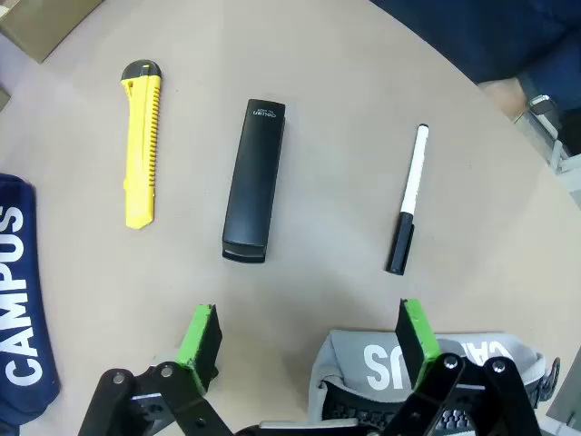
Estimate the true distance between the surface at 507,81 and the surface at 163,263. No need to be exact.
43 cm
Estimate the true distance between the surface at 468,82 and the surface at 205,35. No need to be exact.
28 cm
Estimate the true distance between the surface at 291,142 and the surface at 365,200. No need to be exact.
8 cm
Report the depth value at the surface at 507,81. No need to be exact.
32 cm
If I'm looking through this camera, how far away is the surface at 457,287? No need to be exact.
26 cm
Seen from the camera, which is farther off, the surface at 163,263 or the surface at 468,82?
the surface at 468,82
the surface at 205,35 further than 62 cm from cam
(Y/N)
N
